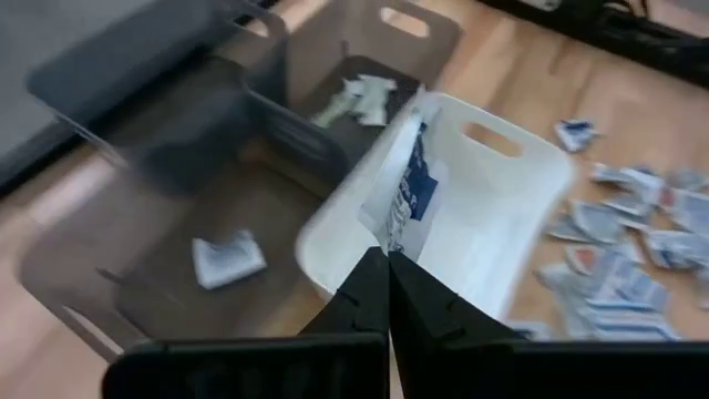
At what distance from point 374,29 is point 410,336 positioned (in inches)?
16.03

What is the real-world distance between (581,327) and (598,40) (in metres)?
0.403

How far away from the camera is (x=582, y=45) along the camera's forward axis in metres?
0.486

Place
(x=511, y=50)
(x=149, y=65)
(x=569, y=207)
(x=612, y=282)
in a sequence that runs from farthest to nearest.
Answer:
(x=511, y=50), (x=149, y=65), (x=569, y=207), (x=612, y=282)

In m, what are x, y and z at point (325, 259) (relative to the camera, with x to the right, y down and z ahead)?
(-0.021, 0.037, 0.238)

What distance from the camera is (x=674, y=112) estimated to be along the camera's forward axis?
1.409ft

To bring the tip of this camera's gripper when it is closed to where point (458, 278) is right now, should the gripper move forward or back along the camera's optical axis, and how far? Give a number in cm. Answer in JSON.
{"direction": "forward", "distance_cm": 19.6}

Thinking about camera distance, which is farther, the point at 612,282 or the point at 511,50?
the point at 511,50

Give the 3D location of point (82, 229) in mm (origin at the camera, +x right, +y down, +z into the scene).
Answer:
(-241, 23, 310)

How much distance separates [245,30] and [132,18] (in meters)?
0.120

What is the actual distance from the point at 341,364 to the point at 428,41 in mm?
411

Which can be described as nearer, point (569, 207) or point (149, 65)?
point (569, 207)

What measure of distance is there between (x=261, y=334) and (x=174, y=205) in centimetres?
14.6

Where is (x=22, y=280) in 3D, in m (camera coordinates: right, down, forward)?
(-0.270, 0.063, 0.286)

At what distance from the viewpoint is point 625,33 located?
472 mm

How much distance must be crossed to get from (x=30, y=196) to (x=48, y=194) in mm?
15

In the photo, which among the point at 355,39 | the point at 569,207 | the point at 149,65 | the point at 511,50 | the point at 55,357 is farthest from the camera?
the point at 511,50

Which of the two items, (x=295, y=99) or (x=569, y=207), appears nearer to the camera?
(x=569, y=207)

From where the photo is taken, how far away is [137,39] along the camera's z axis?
361 millimetres

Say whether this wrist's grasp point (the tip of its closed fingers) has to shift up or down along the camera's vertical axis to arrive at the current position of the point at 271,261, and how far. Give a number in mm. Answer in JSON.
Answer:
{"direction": "down", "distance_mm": 30}

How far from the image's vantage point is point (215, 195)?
1.097 ft

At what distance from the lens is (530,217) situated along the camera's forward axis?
32.4cm

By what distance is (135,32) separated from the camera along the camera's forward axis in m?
0.356

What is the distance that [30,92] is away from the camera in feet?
0.933

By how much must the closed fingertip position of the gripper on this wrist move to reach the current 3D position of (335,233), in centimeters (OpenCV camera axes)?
(-2.6, 0.2, 14.5)

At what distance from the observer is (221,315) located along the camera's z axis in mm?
281

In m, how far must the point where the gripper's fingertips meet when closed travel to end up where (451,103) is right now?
0.231
